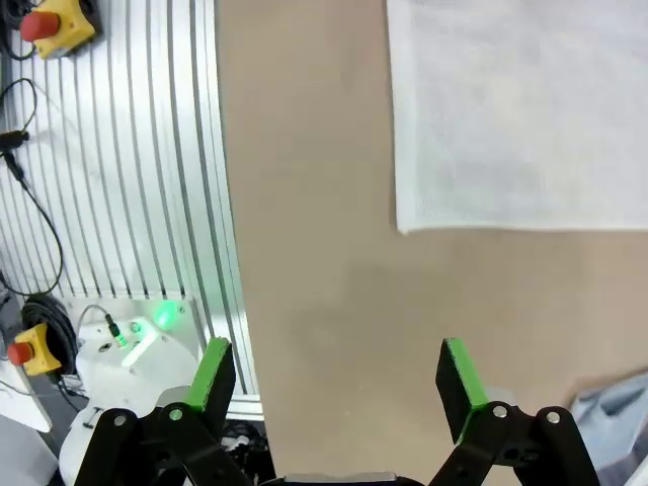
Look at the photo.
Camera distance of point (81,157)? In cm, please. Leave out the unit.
41
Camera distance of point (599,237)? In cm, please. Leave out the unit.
27
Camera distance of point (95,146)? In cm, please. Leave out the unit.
40
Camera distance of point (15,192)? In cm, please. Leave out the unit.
43
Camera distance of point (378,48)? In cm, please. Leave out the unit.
23
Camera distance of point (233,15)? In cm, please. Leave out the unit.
23
